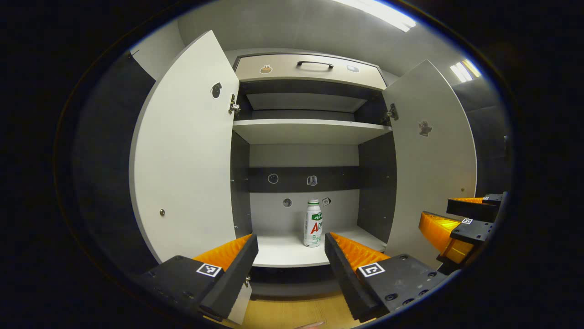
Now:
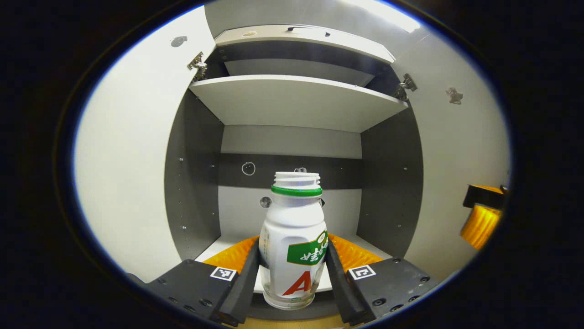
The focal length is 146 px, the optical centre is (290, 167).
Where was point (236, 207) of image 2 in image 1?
[265, 208]
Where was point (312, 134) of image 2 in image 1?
[320, 149]
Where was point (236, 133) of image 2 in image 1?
[260, 150]
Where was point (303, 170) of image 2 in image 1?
[314, 177]
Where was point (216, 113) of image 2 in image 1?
[245, 138]
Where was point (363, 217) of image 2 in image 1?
[361, 211]
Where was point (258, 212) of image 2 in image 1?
[282, 211]
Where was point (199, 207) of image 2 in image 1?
[242, 210]
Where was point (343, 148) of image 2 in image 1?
[344, 158]
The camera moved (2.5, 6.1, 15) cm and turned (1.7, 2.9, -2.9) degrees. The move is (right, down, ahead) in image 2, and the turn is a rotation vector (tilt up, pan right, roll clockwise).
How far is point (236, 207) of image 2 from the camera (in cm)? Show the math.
In image 1: (265, 208)
Lens distortion: too large to triangulate
Estimated depth ≈ 42.4 cm
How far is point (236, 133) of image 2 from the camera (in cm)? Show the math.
In image 1: (260, 150)
Lens distortion: too large to triangulate
Estimated depth ≈ 44.4 cm
